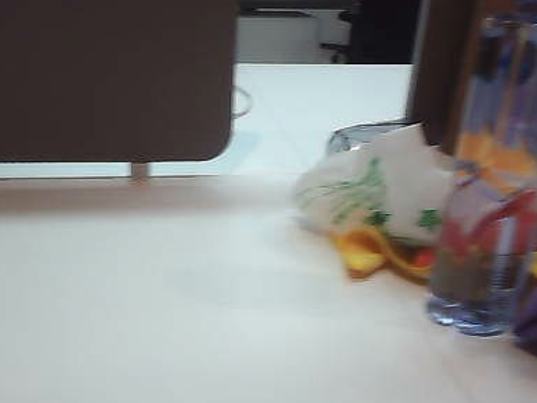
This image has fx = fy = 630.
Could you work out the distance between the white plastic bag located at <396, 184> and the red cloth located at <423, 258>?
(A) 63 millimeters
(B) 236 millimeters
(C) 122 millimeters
(A)
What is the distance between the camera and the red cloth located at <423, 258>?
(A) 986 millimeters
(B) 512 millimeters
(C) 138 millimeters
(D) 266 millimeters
(B)
